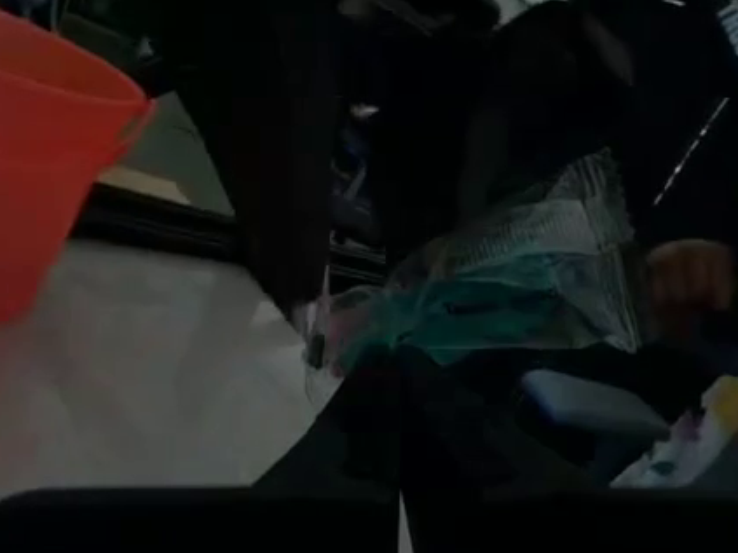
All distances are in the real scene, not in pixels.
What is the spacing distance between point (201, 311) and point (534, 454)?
31.9 cm

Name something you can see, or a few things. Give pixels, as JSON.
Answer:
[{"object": "clear wrapper", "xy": [494, 299]}]

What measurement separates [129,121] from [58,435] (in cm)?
13.7

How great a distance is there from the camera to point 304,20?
0.367 ft

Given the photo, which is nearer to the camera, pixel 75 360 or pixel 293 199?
pixel 293 199

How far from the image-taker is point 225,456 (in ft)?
0.838

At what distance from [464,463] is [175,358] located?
26.7 centimetres

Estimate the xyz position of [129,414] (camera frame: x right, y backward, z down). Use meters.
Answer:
(-0.108, -0.249, 0.062)

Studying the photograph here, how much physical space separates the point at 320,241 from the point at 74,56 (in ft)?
0.815

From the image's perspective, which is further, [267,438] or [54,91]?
[267,438]

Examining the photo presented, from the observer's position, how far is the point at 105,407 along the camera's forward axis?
24.5 cm

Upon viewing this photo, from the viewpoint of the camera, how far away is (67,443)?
21.8cm

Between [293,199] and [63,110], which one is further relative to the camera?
[63,110]

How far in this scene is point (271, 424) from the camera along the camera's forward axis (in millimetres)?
293

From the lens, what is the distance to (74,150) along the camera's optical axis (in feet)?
0.742

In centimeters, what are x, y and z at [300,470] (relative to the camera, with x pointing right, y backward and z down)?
(-0.7, -6.1, 2.1)

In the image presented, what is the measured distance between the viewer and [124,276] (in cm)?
35.0

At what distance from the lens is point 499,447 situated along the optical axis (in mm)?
67
